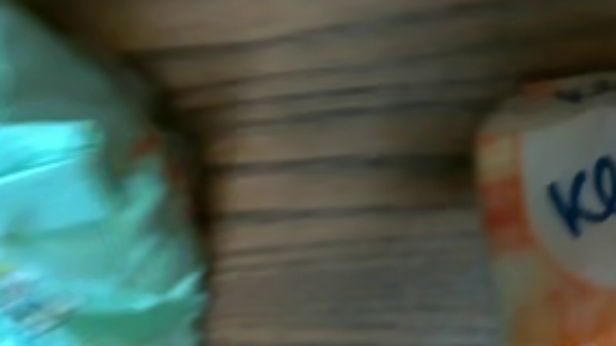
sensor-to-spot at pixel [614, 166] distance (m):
0.089
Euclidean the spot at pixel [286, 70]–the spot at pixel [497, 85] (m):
0.038
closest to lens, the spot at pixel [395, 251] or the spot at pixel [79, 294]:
spot at pixel [79, 294]
